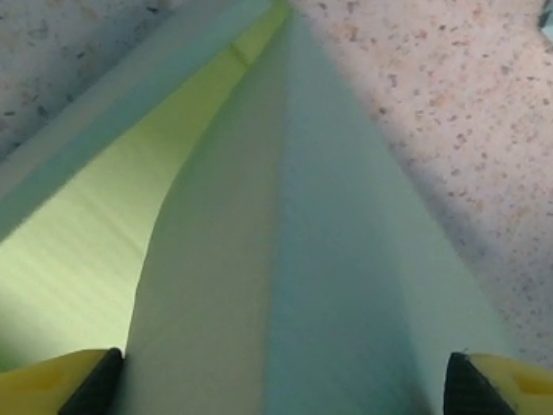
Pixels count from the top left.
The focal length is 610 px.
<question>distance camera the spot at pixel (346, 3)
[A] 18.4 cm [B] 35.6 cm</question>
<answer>A</answer>
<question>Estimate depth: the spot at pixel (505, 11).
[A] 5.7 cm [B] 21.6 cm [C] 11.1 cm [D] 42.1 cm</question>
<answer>B</answer>
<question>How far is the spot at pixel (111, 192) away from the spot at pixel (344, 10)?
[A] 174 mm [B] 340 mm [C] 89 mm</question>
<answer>C</answer>
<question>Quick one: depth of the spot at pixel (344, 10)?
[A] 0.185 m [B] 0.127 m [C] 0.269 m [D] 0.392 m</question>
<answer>A</answer>
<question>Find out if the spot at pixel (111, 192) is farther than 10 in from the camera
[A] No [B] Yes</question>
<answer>A</answer>
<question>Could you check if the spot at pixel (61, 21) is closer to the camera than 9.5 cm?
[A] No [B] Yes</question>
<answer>A</answer>
